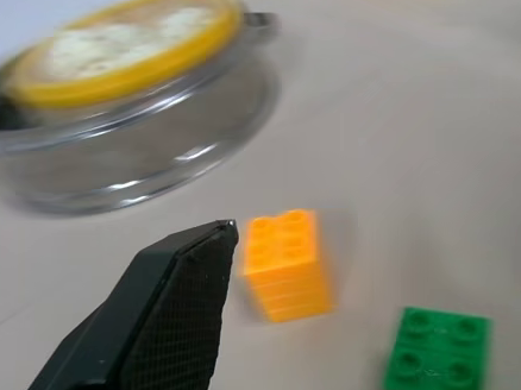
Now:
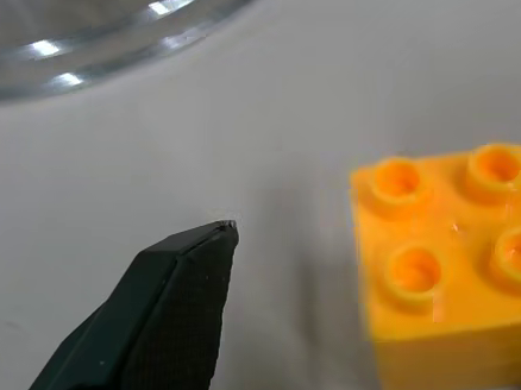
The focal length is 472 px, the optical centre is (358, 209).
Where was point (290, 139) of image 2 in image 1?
[248, 222]
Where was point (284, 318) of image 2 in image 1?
[233, 299]
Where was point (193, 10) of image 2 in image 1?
[205, 156]
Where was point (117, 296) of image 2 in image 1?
on the gripper
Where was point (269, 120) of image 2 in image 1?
[239, 213]
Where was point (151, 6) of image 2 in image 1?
[180, 157]
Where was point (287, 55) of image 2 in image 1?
[253, 178]
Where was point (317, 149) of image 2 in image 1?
hidden
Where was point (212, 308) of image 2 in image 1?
on the gripper
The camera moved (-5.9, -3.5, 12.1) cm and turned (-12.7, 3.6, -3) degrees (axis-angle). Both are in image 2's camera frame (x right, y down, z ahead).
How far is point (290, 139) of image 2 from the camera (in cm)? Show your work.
In image 1: (248, 222)
Lens distortion: small
With the camera's turn undone = (248, 222) rotated by (12.7, -3.6, 3) degrees = (216, 109)
Disparity in x = 216 - 290 = -74 px
Pixels from centre = 216 - 358 = -142 px
Depth = (focal length * move right - pixels from centre * move ahead) / disparity = (472 * (-5.9) - (-142) * 12.1) / (-74) = (-2784.8 - (-1718.2)) / (-74) = -1066.6 / (-74) = 14.4 cm
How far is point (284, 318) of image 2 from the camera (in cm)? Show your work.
In image 1: (233, 299)
Lens distortion: small
With the camera's turn undone = (233, 299) rotated by (12.7, -3.6, 3) degrees = (201, 187)
Disparity in y = 187 - 318 = -131 px
Pixels from centre = 187 - 209 = -22 px
Depth = (focal length * move down - pixels from centre * move ahead) / disparity = (472 * (-3.5) - (-22) * 12.1) / (-131) = (-1652 - (-266.2)) / (-131) = -1385.8 / (-131) = 10.6 cm
